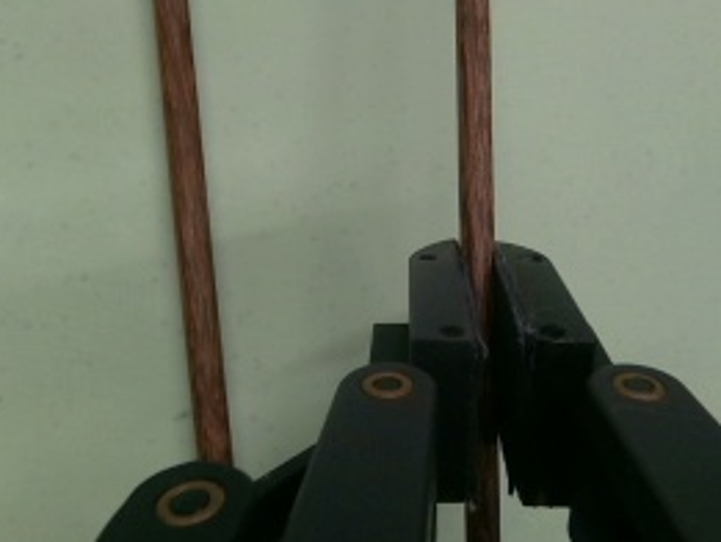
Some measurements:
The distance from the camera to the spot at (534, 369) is 7.8 cm.
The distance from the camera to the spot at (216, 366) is 10.9 cm.
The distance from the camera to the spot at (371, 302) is 12.3 cm.
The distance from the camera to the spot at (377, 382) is 7.5 cm.
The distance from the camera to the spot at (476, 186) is 10.4 cm.
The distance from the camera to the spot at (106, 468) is 10.2 cm.
